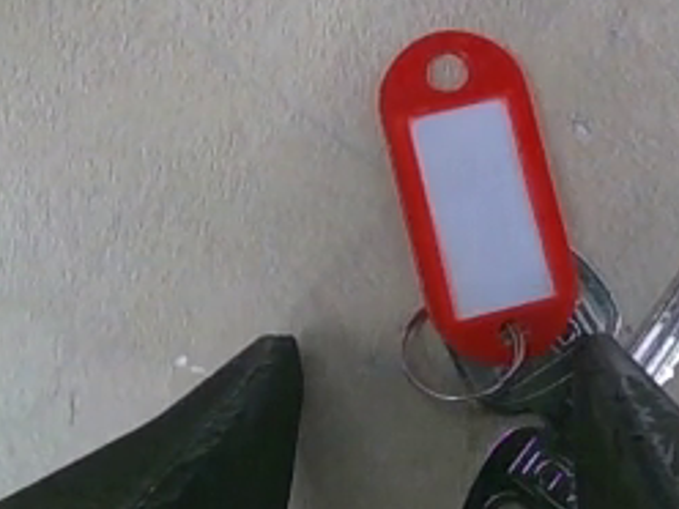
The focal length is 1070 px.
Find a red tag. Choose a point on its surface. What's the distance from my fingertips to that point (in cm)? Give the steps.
Where the fingertips would meet: pixel (433, 369), depth ≈ 14.8 cm
Red tag: pixel (494, 261), depth ≈ 15.3 cm
Ahead = object depth - fingertip depth = 15.3 - 14.8 = 0.5 cm
Right of the fingertips ≈ 0.8 cm
Down from the fingertips ≈ -1.5 cm
Distance = sqrt(ahead^2 + right^2 + down^2) = sqrt(0.5^2 + 0.8^2 + (-1.5)^2) = 1.8 cm
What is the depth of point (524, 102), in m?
0.157
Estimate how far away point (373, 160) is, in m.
0.157
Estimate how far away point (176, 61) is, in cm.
15.6
